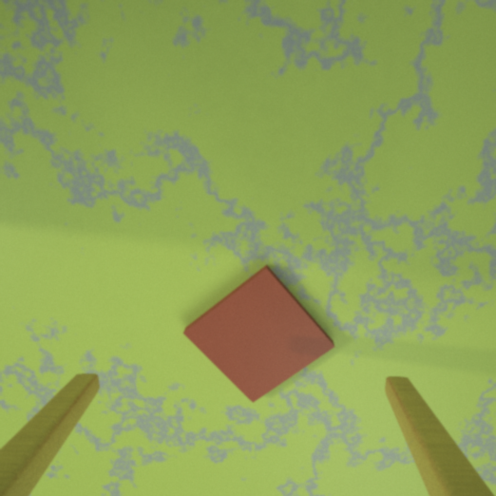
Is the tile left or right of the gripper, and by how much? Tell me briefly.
Best guess: 0.004 meters right.
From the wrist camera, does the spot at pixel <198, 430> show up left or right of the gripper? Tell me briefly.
I'd say left.
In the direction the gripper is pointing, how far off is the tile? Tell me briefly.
About 0.043 meters along the axis.
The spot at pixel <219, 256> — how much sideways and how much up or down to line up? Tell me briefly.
Move 0.012 meters left and 0.030 meters up.
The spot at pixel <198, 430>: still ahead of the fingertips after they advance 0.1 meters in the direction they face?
No.
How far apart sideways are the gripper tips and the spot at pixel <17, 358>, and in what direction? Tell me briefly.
About 0.110 meters left.
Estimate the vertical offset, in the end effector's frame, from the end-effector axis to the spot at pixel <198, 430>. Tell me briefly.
Looks like 0.062 meters down.
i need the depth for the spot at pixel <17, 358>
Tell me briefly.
That's 0.186 meters.
